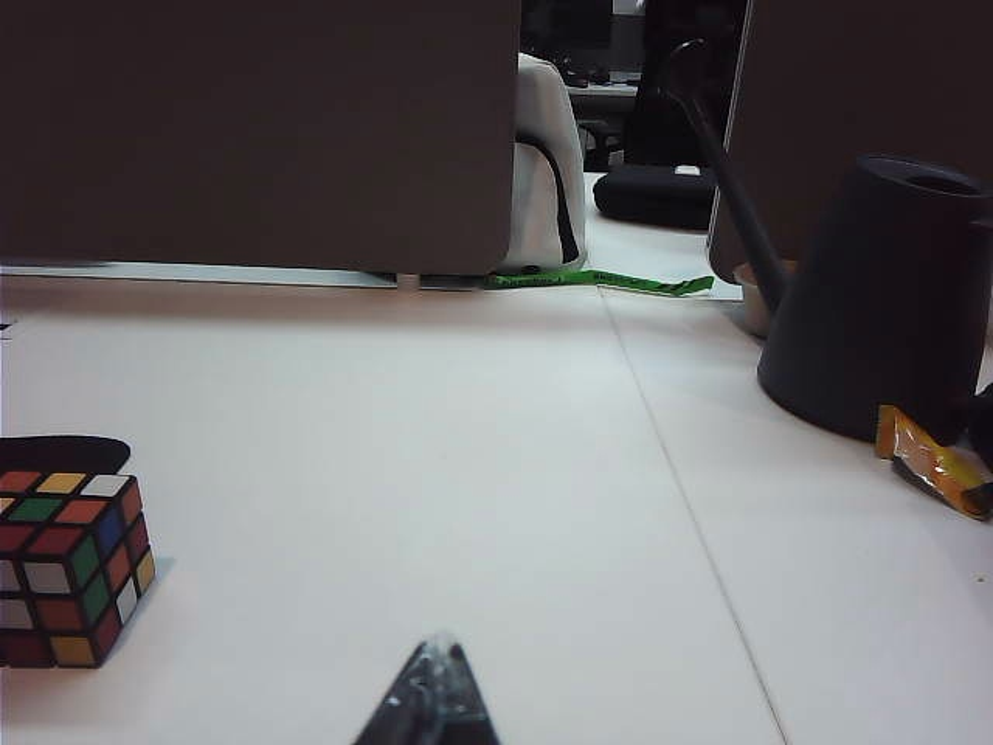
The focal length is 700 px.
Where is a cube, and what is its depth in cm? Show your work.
Pixel: (78, 565)
Edges: (77, 474), (77, 666)
Apparent span = 666 - 474 = 192 px
True span: about 8.0 cm
Distance = focal length * true span / apparent span = 700 * 8.0 / 192 = 29.2 cm
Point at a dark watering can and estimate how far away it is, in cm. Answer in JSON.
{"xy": [880, 311], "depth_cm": 47.5}
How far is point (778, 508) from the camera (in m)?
0.418
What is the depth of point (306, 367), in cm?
55.5
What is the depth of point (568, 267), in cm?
79.2
